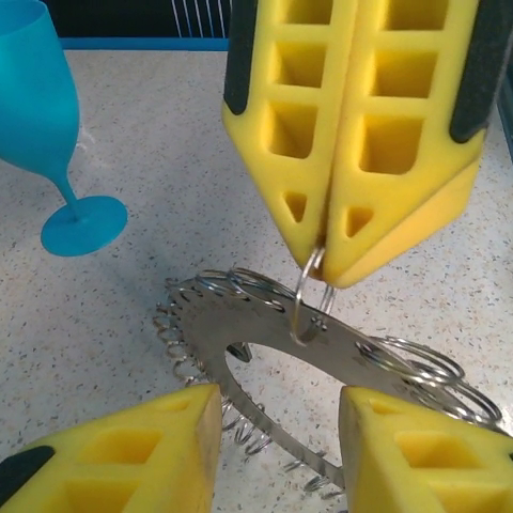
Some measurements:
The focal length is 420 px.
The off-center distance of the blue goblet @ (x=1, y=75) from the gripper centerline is 6.2in to the left.
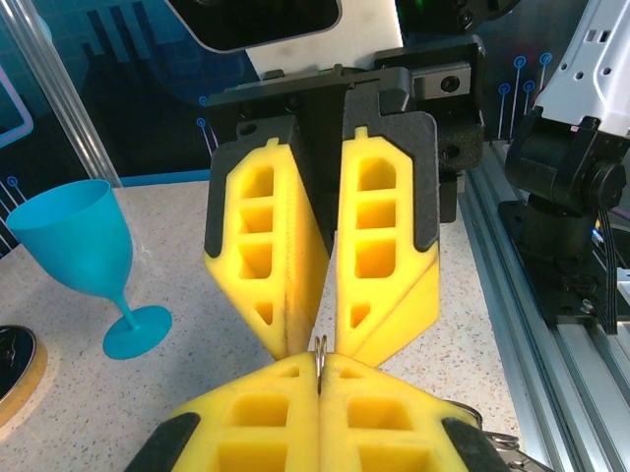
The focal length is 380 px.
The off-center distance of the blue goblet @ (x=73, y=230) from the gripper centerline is 7.7in to the left.
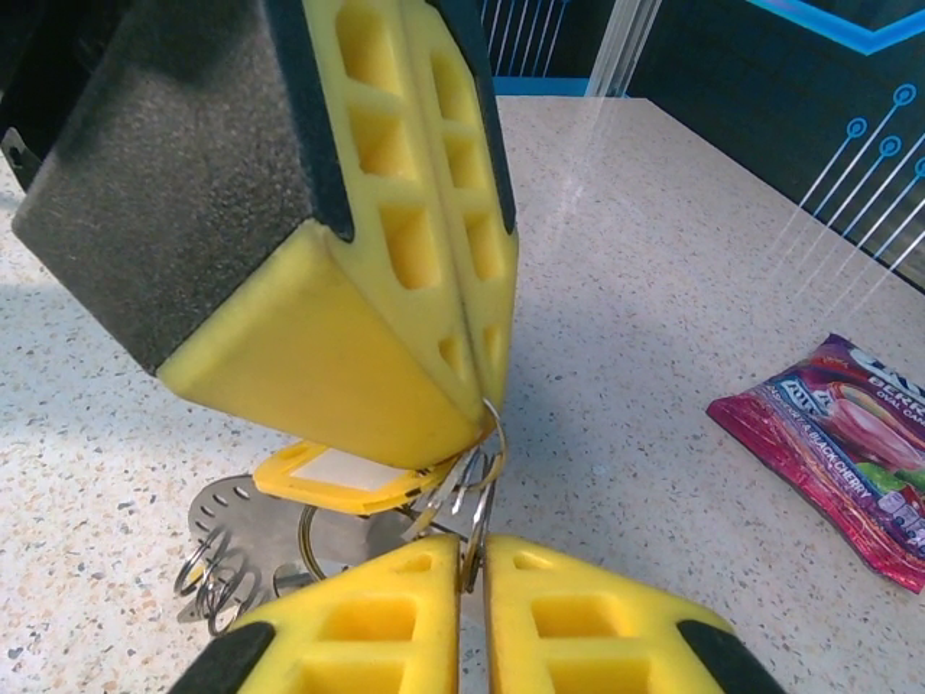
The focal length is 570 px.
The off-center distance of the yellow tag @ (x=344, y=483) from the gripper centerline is 0.9in to the left.
